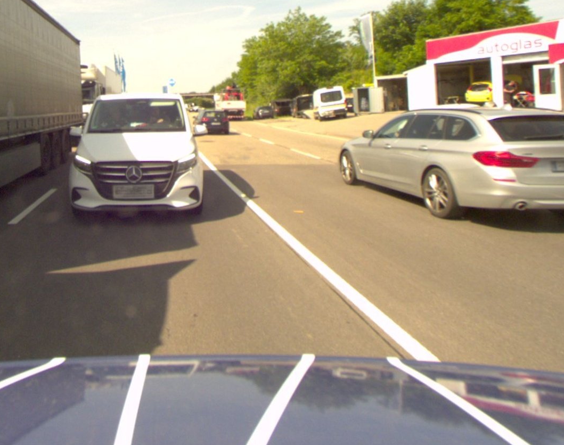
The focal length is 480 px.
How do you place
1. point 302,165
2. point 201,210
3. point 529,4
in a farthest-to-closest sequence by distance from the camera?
point 529,4 > point 302,165 > point 201,210

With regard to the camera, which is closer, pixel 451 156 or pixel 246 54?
pixel 451 156

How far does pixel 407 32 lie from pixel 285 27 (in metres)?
16.1

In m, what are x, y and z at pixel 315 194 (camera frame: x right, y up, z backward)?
(0.52, 0.56, -9.63)

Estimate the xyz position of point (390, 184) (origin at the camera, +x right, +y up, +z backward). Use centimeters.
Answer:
(159, 65, -850)

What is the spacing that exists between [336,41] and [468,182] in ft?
175

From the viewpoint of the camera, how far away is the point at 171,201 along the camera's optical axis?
6354mm

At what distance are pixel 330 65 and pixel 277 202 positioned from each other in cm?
5343

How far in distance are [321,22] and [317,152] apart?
4266cm

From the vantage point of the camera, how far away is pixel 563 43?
27392 mm

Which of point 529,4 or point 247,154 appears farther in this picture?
point 529,4

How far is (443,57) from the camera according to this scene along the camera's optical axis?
112 ft

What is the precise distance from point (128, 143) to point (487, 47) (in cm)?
3048

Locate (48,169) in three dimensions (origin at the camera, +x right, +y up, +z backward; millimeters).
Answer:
(-5630, 1148, -10868)

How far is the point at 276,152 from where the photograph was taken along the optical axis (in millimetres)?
17610

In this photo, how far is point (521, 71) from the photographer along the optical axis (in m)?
39.8

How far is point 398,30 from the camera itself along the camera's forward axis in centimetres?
4736

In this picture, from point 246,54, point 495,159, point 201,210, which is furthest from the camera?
point 246,54

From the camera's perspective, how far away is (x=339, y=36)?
56.7 metres

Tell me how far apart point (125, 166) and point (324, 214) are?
125 inches

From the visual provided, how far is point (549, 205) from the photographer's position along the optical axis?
5.62 metres

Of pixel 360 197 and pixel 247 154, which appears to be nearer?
pixel 360 197

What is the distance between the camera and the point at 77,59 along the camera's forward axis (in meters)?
14.5
